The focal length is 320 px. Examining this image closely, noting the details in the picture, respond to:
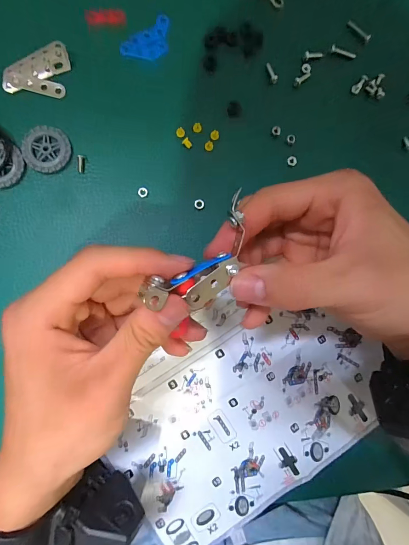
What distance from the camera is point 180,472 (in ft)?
0.75

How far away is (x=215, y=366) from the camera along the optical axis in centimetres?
23.1

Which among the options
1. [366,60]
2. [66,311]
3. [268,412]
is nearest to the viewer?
[66,311]

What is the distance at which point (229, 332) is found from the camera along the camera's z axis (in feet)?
0.77

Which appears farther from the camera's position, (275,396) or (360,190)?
(275,396)

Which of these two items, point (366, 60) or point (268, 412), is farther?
point (366, 60)

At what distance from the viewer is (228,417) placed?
23.1 centimetres

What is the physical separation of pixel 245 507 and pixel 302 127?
0.948 ft

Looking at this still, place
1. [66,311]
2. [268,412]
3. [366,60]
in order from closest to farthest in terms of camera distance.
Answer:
[66,311] < [268,412] < [366,60]

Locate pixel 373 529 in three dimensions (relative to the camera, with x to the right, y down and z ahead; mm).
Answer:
(198, 301, 372)

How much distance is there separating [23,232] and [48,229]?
0.02 meters

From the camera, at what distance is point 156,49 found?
0.24 metres

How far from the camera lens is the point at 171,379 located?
0.23 m

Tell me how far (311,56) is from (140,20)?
5.37 inches

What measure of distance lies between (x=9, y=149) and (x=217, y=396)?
231 millimetres

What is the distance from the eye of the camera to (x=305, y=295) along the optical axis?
0.14 meters

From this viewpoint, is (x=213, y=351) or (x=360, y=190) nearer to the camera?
(x=360, y=190)

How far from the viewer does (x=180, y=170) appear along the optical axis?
241mm

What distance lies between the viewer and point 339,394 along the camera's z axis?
0.24m

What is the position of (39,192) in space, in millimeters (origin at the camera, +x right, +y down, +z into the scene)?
(-120, -58, 231)

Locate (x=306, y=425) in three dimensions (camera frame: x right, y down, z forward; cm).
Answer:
(7.6, 11.4, 23.6)

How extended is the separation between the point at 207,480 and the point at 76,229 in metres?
0.21

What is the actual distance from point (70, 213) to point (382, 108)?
0.858 ft
